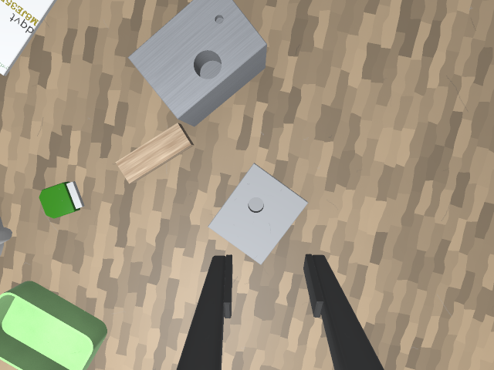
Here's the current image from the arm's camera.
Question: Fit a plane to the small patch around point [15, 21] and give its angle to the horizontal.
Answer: About 13 deg

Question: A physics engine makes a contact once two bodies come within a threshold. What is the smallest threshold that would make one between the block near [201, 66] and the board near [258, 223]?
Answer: About 5.5 cm

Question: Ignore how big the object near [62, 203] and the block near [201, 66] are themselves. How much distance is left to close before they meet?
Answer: About 11.0 cm

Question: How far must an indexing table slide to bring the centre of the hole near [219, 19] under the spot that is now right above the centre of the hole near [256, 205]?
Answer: About 13.1 cm

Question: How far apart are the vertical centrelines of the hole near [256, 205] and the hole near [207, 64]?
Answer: About 10.5 cm

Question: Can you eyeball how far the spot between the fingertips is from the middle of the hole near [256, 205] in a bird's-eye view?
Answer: About 0.6 cm

